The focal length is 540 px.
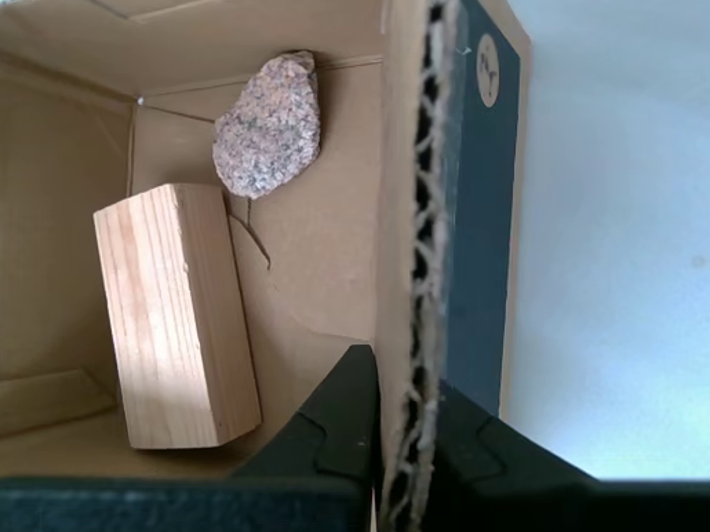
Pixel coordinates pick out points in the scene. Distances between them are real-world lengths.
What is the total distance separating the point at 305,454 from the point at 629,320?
0.16 m

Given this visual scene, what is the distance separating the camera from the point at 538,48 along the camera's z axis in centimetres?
20.6

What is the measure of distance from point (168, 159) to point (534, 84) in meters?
0.19

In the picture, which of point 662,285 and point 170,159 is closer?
point 662,285

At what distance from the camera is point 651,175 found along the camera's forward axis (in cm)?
18.7

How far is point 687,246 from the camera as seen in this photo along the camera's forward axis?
0.18m

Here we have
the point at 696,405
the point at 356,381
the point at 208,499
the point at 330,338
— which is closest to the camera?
the point at 208,499

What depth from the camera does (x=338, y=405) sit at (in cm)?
7.6

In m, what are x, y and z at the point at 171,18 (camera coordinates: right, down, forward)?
(-0.072, -0.097, 0.207)

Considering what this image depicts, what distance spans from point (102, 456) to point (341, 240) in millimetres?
154

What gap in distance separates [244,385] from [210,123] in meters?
0.14

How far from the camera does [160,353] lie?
0.810 ft

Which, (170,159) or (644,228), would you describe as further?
(170,159)

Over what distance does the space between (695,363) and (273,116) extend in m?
0.18

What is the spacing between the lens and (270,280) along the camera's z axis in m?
0.26

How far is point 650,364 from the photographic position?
18.7cm

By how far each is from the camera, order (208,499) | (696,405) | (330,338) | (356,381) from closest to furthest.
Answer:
(208,499) → (356,381) → (696,405) → (330,338)

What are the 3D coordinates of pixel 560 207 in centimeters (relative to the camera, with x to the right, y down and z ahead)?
(7.6, -2.2, 20.2)

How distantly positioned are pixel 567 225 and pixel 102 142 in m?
0.24

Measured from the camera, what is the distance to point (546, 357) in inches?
8.03

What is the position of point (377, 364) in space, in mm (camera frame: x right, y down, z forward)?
(4, 18, 96)

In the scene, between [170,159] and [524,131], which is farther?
[170,159]

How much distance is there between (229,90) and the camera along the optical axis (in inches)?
10.72
